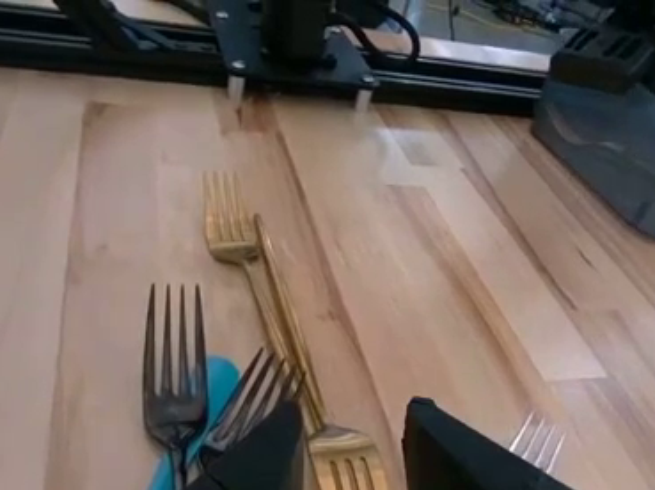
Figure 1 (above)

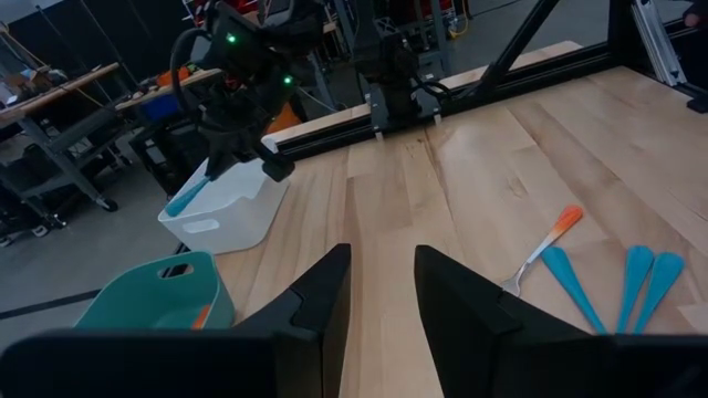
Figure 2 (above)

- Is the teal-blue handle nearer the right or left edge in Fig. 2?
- Right.
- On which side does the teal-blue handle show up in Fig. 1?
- Left.
